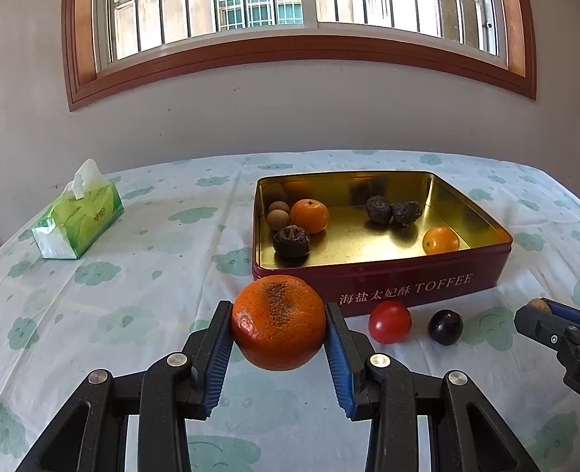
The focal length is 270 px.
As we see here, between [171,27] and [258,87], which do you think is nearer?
[258,87]

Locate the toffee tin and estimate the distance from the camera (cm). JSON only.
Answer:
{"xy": [382, 287], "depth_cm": 18.8}

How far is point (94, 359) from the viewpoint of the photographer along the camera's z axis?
15.9cm

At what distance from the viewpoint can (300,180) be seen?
32.7 centimetres

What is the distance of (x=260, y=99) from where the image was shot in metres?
0.631

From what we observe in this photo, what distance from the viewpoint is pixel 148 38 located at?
2.241 ft

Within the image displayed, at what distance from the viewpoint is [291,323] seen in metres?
0.100

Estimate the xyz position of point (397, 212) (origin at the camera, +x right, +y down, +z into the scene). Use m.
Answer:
(0.127, -0.028, 0.299)

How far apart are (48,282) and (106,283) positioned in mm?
105

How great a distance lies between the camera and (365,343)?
9.2 centimetres

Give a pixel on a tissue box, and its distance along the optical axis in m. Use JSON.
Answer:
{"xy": [78, 217], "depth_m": 0.278}

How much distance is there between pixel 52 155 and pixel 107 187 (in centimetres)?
70.3

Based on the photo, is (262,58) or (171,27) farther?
(171,27)

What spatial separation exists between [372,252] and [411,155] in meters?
0.396

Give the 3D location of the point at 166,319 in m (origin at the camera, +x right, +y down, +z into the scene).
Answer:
(-0.103, 0.070, 0.202)

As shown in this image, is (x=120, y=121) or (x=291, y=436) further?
(x=120, y=121)

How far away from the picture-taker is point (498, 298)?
0.198 m

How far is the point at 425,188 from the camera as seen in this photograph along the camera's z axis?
342 millimetres

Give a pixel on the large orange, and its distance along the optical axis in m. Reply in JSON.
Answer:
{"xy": [278, 321], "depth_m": 0.100}

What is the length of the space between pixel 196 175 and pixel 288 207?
273mm
